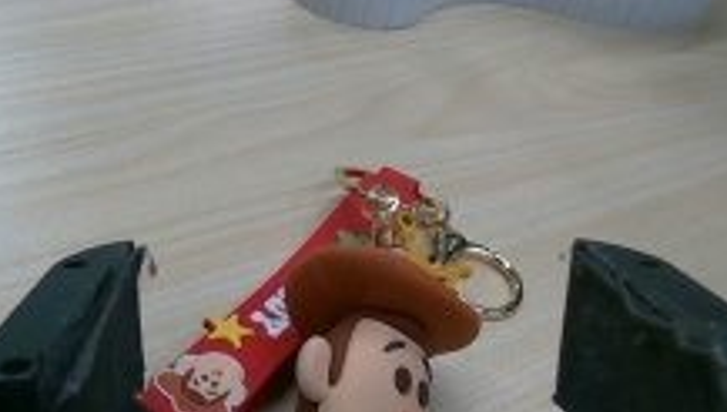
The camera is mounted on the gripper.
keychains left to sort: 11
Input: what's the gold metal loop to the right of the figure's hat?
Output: It's a key ring.
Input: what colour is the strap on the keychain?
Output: Red
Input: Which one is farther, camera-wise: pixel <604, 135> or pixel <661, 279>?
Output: In this photo, of pixel <604, 135> and pixel <661, 279>, the more distant one is pixel <604, 135>.
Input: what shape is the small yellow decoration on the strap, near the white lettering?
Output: It's a star.
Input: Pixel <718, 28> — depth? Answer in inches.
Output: Measured from the camera, pixel <718, 28> is 14.4 inches away.
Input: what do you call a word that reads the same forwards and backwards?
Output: It's called a palindrome.
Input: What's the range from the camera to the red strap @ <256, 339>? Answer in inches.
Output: The camera is separated from the red strap @ <256, 339> by 5.7 inches.
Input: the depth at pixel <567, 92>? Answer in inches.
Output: Along the camera's viewing axis, pixel <567, 92> is 11.0 inches out.
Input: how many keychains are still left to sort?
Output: 11 keychains
